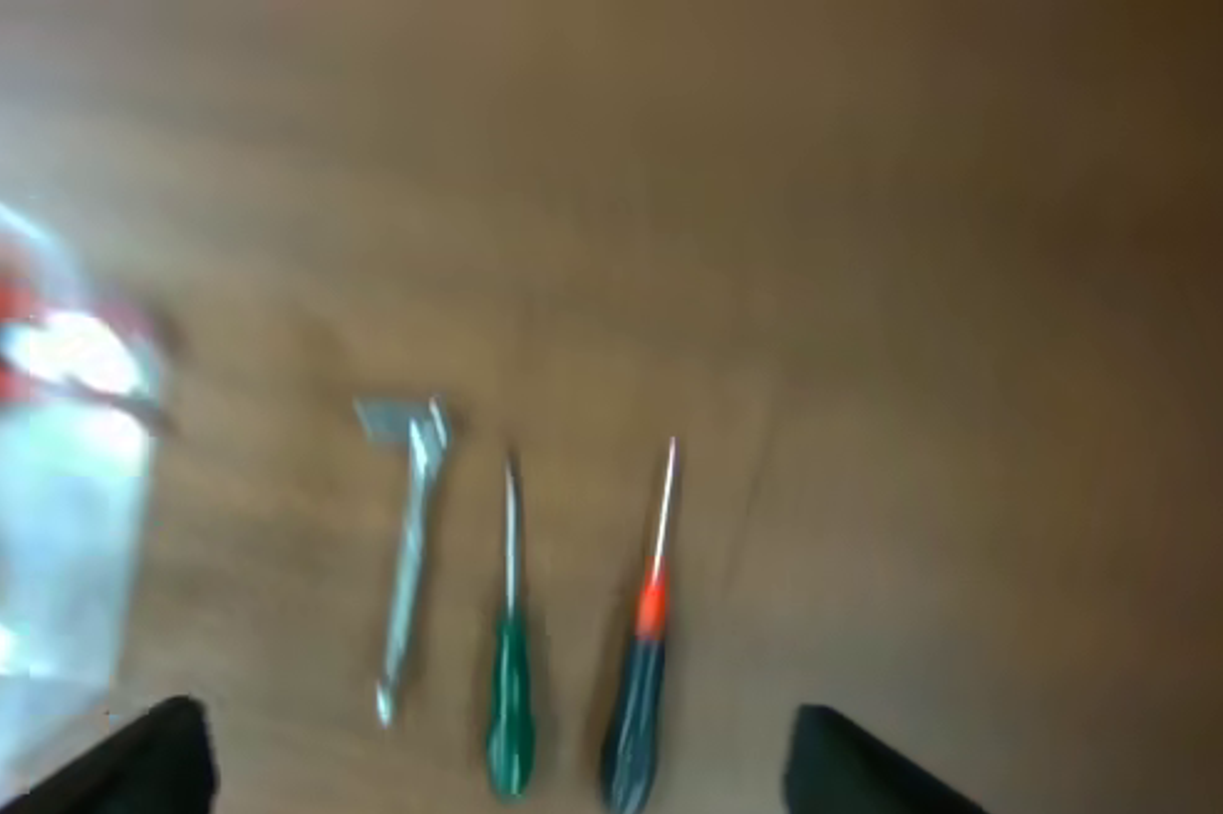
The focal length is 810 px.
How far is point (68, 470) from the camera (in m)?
0.332
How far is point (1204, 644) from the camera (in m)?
0.328
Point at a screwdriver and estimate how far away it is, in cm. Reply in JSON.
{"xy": [509, 743], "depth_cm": 31.2}
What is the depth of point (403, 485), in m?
0.331
